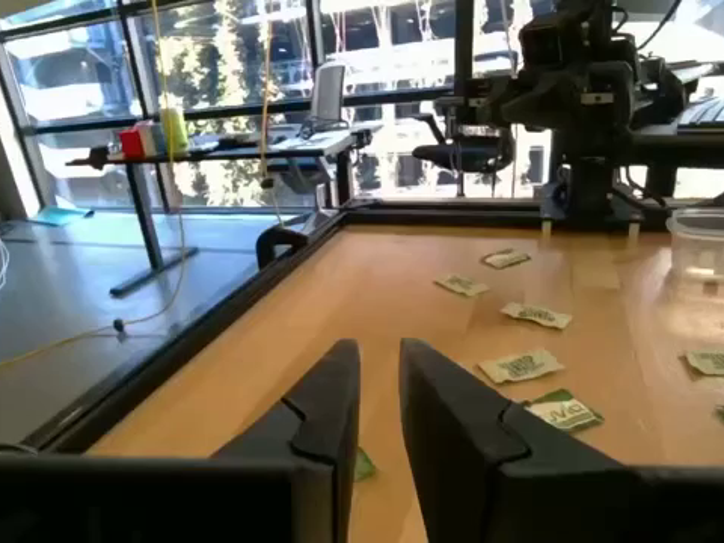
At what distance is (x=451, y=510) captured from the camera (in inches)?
2.91

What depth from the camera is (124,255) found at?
3297 mm

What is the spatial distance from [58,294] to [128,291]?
458 millimetres

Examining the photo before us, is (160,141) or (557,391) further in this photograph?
(160,141)

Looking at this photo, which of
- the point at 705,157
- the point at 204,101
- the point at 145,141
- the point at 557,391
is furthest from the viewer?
the point at 204,101

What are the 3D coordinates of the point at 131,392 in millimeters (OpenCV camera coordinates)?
(-194, 102, 394)

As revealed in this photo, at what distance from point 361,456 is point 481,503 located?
280mm

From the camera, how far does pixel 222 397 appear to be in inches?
15.71

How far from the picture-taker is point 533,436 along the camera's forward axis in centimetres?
6.6

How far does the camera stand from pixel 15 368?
2.011 metres

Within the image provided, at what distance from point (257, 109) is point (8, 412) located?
236.9 cm

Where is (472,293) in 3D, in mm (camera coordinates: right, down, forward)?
(121, 24, 551)

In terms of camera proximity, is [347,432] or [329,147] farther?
[329,147]

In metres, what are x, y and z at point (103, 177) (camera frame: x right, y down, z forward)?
(-2.209, -0.805, 3.986)

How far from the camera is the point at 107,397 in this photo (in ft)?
1.247

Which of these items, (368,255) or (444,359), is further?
(368,255)

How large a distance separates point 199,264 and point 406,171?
1482mm

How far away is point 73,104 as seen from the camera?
12.555ft

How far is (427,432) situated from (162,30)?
391.6cm

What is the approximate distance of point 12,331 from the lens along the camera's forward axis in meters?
2.349

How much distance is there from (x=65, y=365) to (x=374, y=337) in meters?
2.047

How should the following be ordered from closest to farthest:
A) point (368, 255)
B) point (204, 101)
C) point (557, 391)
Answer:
1. point (557, 391)
2. point (368, 255)
3. point (204, 101)

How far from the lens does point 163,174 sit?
3.781 m
